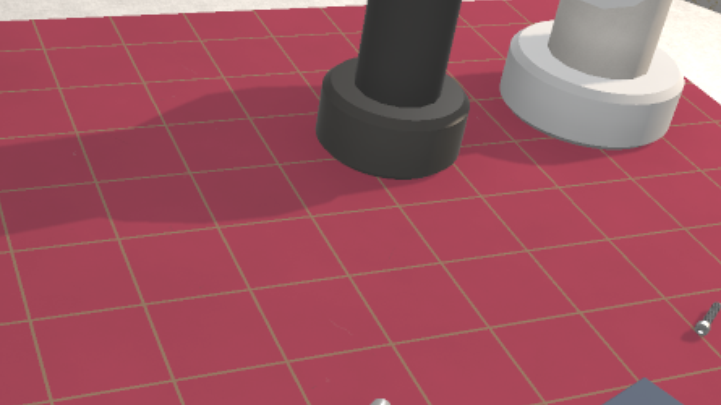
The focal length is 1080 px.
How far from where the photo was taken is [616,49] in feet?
1.971

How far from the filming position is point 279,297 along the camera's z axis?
0.463 meters

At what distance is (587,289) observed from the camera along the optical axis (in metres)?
0.503

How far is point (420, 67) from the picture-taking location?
0.536 metres

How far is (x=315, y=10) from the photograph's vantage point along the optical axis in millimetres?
714

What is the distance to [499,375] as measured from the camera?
0.444 meters

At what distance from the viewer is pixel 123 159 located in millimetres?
533

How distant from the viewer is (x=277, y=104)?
60.3 centimetres
